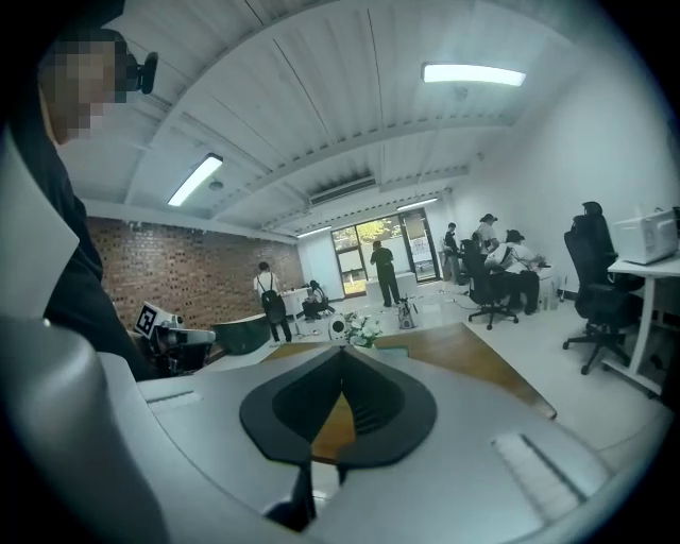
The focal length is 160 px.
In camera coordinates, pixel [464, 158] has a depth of 104.6 in.
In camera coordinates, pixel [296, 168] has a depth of 85.3 in.
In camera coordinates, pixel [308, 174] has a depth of 105.2 in.
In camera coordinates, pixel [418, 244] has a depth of 172.2 in.
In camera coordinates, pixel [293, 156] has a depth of 82.7 in.
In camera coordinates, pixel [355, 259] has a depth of 179.2 in.
